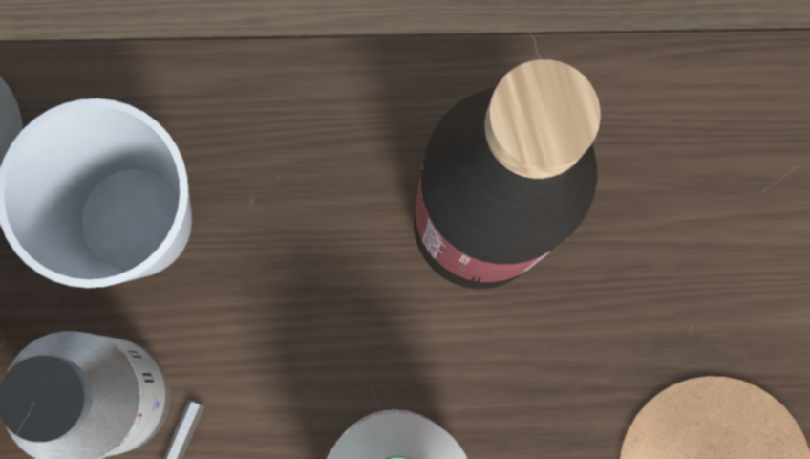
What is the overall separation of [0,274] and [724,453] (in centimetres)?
33.0

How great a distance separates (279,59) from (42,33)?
31.09 inches

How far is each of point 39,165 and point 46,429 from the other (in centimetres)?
12.1

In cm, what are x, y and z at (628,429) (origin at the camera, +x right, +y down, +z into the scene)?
(9.8, 8.8, 56.0)

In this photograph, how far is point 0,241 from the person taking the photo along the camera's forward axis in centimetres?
56.8

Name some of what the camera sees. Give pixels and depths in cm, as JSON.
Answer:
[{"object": "cup", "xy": [95, 194], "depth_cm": 56.8}]

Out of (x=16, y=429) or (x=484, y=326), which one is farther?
(x=484, y=326)

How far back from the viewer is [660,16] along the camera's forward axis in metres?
1.310

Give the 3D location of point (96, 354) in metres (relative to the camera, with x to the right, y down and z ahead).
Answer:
(-0.114, 0.046, 0.470)

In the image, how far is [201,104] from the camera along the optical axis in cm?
57.8

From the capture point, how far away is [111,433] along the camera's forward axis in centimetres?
47.0

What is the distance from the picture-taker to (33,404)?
17.32 inches

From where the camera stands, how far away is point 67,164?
53.2 cm

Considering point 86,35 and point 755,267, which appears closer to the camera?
point 755,267

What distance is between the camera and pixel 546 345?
56.7 cm

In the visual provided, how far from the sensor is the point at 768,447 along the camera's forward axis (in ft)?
1.835

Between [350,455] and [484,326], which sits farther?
[484,326]
